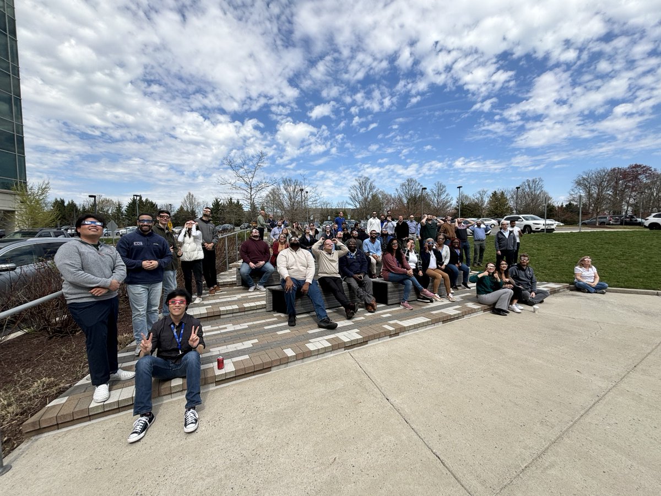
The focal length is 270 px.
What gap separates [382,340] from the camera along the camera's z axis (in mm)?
4086

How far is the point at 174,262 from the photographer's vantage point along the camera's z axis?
4660 mm

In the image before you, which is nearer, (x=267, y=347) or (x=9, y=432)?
(x=9, y=432)

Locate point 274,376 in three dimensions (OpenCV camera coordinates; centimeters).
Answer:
(-66, 150, 315)

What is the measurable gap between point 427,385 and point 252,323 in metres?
2.92

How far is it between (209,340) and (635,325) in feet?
23.0

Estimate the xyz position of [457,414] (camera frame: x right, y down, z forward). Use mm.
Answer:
(1158, 1519, 2461)

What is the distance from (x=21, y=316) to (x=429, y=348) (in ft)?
20.5

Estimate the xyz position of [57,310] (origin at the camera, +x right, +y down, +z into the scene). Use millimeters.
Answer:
(-4319, 987, 4262)

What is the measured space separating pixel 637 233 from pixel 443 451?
21.5 m

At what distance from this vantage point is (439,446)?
6.93 ft

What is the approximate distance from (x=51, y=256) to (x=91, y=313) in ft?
14.0

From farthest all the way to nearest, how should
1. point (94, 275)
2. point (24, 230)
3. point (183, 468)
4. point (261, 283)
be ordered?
point (24, 230) → point (261, 283) → point (94, 275) → point (183, 468)

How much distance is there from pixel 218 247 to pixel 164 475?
836cm

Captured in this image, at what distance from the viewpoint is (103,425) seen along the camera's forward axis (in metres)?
2.41

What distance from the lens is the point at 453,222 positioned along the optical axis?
873 cm

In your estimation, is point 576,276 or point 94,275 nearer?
point 94,275

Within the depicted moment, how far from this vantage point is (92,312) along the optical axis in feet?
8.63

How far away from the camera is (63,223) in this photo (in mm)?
47312

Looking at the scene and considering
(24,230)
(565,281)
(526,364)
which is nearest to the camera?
(526,364)

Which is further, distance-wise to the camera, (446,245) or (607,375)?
(446,245)

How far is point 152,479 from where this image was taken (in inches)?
73.5

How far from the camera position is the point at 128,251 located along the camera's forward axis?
350 cm
